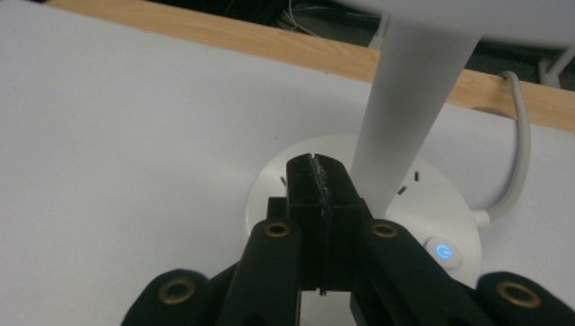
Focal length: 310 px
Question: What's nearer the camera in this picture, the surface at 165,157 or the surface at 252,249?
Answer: The surface at 252,249.

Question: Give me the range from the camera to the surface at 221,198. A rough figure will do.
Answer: 19 centimetres.

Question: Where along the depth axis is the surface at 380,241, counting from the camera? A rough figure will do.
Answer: 7 centimetres.

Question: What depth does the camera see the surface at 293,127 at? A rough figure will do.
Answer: 23 centimetres.

